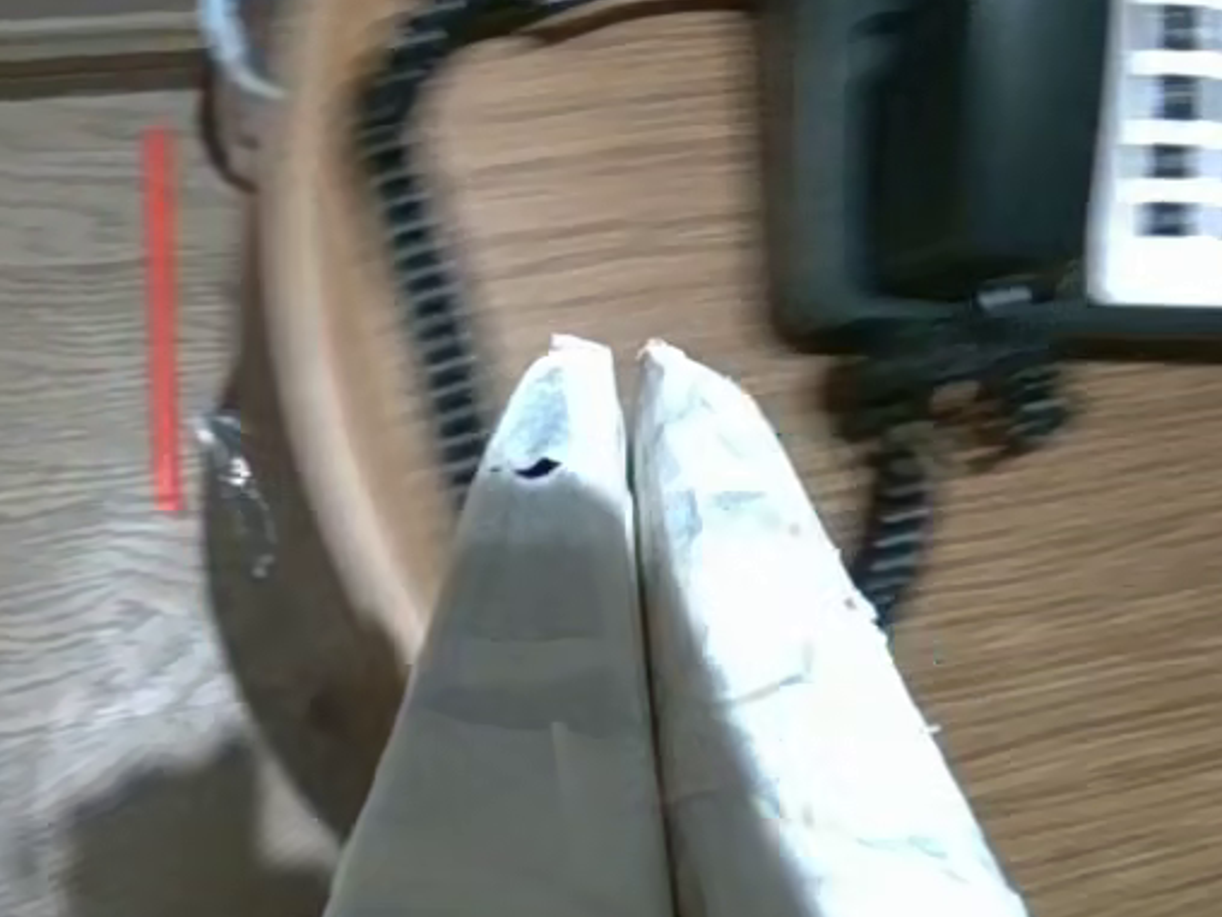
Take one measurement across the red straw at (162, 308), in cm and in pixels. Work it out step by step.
Actual size ≈ 23.2 cm
Endpoints: (158, 126), (167, 511)
Apparent size = √((167 − 158)² + (511 − 126)²) = 385 px
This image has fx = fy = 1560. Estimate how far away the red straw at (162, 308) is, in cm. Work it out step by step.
Depth = focal length × actual size ÷ apparent size = 1560 × 23.2 ÷ 385 = 94.0 cm
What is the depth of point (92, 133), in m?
0.923
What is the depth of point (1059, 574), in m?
0.360
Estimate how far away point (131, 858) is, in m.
0.871
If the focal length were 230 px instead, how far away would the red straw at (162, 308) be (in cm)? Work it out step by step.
Depth = focal length × actual size ÷ apparent size = 230 × 23.2 ÷ 385 = 13.9 cm
